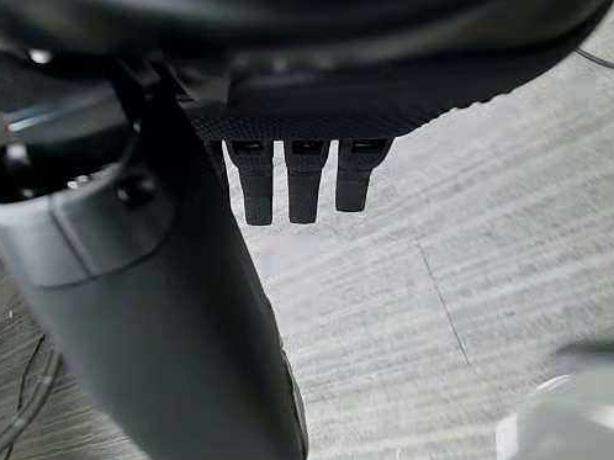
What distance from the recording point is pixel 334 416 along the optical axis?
2.169 ft

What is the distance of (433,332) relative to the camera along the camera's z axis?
23.80 inches

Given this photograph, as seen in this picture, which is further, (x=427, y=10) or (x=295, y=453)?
(x=295, y=453)

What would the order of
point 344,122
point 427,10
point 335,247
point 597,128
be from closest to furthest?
point 427,10 → point 344,122 → point 597,128 → point 335,247

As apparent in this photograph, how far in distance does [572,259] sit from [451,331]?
0.629 feet

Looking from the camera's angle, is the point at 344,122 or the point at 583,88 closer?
the point at 344,122

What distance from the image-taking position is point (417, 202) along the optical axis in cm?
65.0

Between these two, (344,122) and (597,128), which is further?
(597,128)

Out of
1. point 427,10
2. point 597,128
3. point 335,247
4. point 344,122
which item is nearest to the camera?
point 427,10

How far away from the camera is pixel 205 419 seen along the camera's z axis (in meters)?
0.066

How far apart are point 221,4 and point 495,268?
2.012 ft

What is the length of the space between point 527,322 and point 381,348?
0.728 feet

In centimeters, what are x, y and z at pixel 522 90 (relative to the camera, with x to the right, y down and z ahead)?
(33.4, -21.6, 60.5)

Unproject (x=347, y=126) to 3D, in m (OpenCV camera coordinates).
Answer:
(0.008, -0.022, 0.079)

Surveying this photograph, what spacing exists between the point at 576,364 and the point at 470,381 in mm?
137

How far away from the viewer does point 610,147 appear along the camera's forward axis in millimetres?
536

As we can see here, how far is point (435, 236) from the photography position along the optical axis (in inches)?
24.62

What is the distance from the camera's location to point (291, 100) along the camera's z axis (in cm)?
6.3

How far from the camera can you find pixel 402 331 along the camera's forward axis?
0.628 m

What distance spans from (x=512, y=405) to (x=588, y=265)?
22.0cm

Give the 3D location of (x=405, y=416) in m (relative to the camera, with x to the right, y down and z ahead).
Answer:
(0.158, 0.304, 0.605)

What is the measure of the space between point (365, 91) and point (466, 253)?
59.2cm

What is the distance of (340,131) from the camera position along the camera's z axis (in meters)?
0.083
